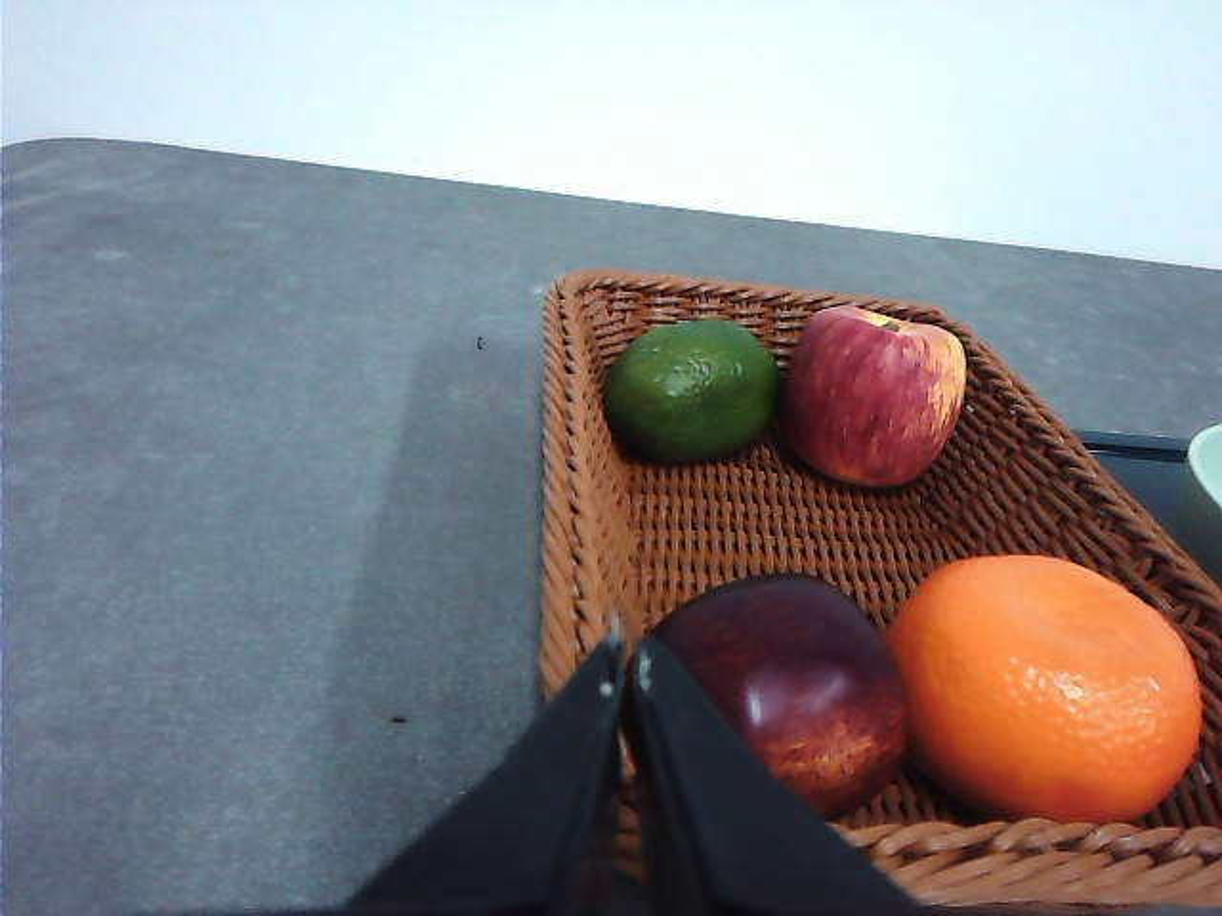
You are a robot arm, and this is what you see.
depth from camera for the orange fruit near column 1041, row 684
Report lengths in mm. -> Close to 208 millimeters.
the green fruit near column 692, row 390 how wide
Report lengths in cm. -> Somewhere near 7.3 centimeters.
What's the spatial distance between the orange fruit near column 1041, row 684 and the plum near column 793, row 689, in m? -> About 0.063 meters, straight-line.
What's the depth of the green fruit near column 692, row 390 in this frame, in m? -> It's about 0.335 meters away.
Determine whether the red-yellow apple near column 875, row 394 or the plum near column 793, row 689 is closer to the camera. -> Looks like the plum.
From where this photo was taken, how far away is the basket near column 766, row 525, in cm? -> That's 34.1 centimeters.
